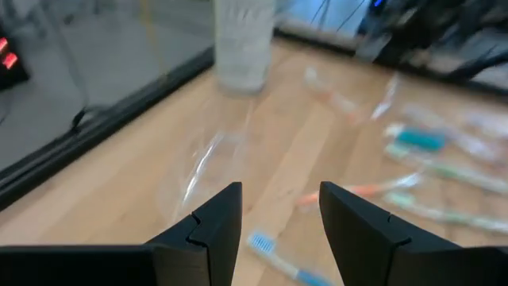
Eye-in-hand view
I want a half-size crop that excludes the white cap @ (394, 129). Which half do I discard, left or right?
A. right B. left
A.

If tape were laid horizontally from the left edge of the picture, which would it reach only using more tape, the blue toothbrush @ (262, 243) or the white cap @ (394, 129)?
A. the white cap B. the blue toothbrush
A.

